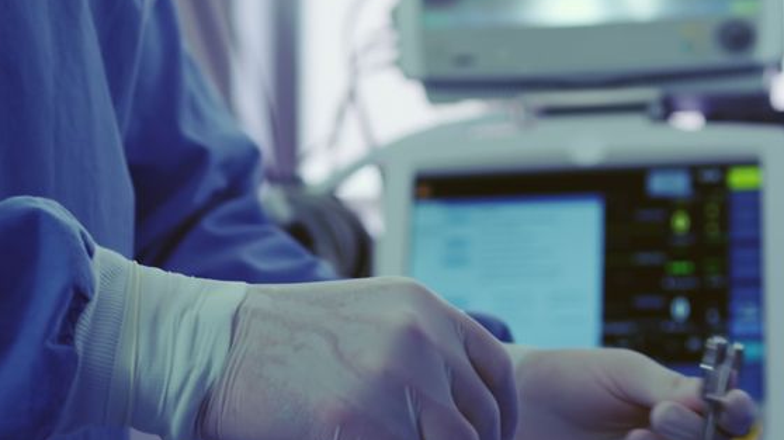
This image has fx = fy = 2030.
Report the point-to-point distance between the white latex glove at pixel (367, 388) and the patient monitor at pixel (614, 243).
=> 71.8 centimeters.
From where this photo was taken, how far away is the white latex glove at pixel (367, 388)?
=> 102.6 centimeters.
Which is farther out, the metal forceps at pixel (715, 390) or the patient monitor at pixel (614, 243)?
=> The patient monitor.
